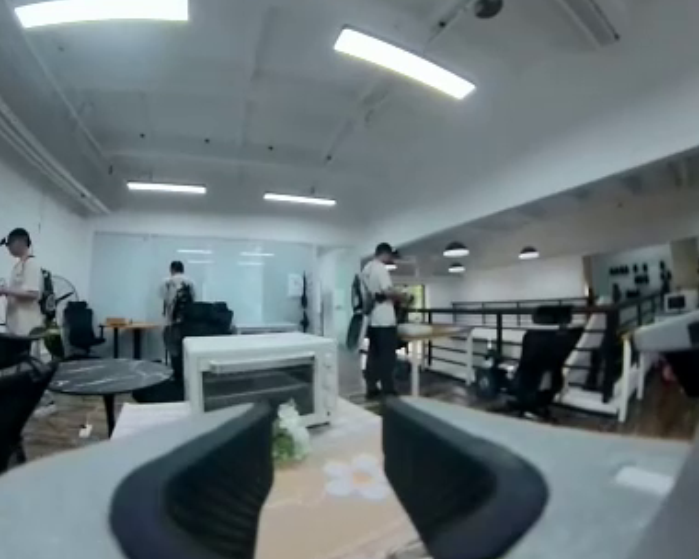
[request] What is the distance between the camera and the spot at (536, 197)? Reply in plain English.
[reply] It's 2.68 meters away.
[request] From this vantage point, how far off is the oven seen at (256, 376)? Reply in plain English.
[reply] The oven seen at (256, 376) sits about 0.69 meters away.
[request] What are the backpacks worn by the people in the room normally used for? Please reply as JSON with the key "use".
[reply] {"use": "carrying belongings on the back"}
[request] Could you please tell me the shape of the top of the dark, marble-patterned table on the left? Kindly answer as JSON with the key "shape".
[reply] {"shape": "round"}
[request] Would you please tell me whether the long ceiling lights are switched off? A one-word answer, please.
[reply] No
